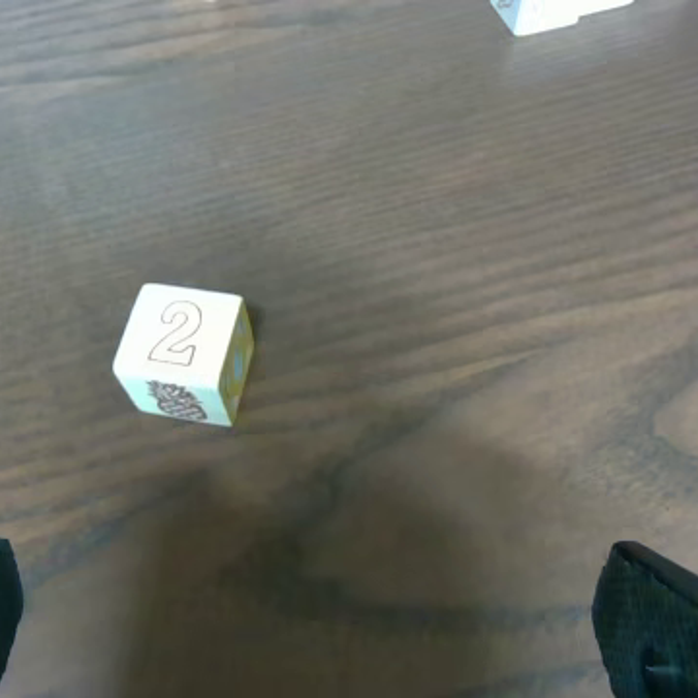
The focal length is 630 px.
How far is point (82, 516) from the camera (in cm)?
18.2
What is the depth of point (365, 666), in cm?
16.1
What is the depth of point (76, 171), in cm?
24.6
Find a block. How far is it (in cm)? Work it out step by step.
Position in the image: (187, 342)
Opposite edges: (172, 415), (195, 289)
Apparent size = √((195 - 172)² + (415 - 289)²) = 128 px
True size ≈ 3.8 cm
Distance = focal length · true size / apparent size = 630 · 3.8 / 128 = 18.7 cm
